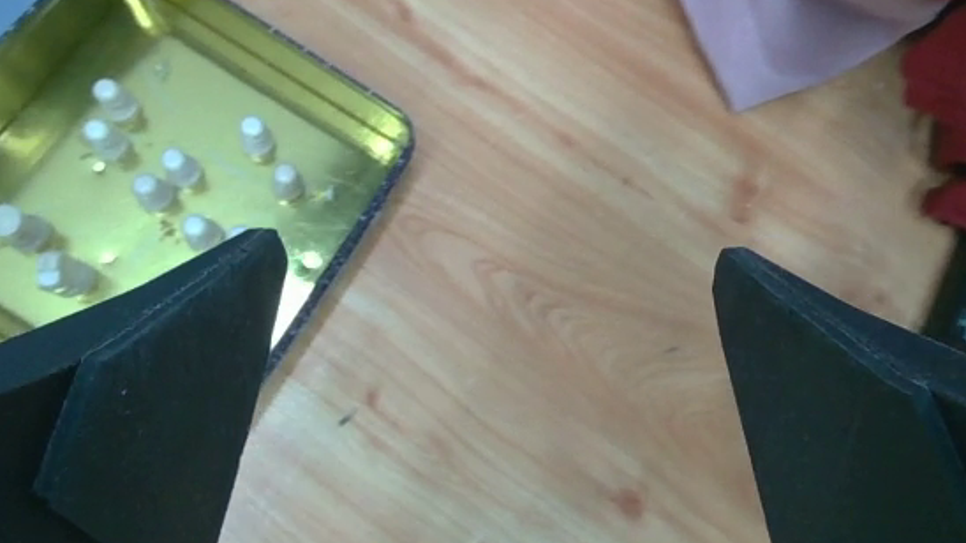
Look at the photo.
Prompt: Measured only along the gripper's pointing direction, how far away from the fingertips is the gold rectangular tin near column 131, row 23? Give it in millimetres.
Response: The gold rectangular tin near column 131, row 23: 210 mm.

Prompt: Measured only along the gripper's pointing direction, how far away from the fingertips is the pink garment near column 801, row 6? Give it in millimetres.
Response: The pink garment near column 801, row 6: 260 mm.

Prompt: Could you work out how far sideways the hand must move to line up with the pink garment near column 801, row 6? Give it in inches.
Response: Best guess: 6.4 in right.

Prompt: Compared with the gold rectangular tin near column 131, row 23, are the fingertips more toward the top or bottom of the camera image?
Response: The fingertips are closer to the bottom edge than the gold rectangular tin near column 131, row 23.

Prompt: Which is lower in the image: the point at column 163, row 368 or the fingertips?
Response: The point at column 163, row 368 is lower in the image.

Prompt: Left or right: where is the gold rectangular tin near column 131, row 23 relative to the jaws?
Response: Hmm, left.

